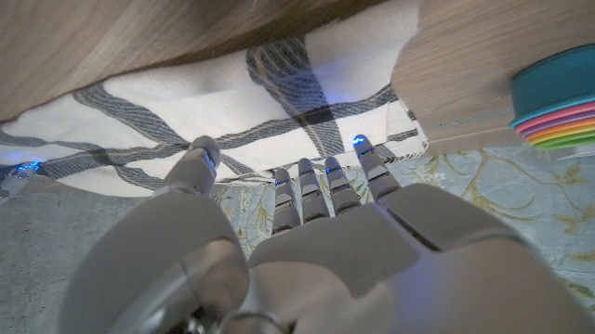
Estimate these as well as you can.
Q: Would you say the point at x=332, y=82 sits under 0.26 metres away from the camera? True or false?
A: True.
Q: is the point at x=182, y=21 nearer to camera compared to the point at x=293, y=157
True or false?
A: True.
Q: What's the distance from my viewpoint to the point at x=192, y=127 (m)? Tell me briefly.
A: Maybe 0.217 metres.
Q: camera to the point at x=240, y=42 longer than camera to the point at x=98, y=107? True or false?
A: False.
